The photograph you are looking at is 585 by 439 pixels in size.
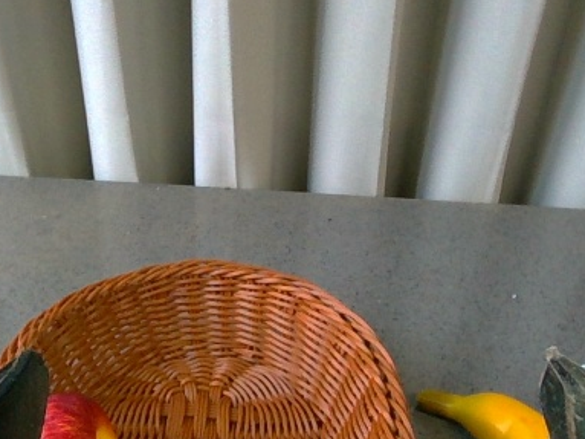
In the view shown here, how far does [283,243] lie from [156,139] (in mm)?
205

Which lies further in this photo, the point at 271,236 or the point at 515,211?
the point at 515,211

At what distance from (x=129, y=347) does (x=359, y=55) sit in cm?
37.1

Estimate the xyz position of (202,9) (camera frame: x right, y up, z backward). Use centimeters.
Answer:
(-8.7, 20.1, -58.9)

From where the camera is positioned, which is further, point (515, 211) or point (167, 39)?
point (515, 211)

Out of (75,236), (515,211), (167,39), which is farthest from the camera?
(515,211)

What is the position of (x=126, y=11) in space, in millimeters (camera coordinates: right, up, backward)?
(-164, 204, -592)

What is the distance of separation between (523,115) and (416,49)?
133mm

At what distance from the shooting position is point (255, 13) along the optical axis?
598mm

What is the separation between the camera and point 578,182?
695 mm

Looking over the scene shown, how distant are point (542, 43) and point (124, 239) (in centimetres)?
45.3

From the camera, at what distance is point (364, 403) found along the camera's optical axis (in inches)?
13.43

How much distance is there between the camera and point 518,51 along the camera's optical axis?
612mm

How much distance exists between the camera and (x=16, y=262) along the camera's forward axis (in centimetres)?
54.0

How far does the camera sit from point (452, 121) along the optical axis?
0.666 metres

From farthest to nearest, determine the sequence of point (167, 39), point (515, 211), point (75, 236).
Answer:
1. point (515, 211)
2. point (167, 39)
3. point (75, 236)

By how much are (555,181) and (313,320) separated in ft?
1.403

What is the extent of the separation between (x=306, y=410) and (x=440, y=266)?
0.244m

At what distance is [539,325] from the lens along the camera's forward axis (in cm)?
51.5

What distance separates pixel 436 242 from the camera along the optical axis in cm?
62.0

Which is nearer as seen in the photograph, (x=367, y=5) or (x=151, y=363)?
(x=151, y=363)

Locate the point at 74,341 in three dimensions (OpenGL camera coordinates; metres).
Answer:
(-0.143, -0.080, -0.384)

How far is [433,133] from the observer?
27.23 inches
